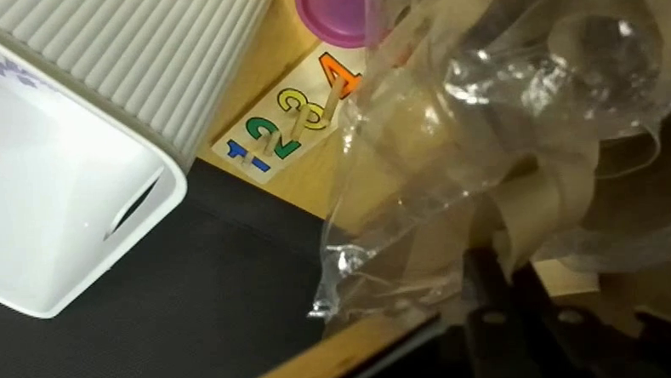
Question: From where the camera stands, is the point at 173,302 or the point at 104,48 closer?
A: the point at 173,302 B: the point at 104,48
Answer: B

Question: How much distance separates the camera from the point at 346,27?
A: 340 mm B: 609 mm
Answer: A

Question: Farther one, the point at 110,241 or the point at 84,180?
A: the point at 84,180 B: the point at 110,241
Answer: A

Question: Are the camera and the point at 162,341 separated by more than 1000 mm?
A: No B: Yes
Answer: A

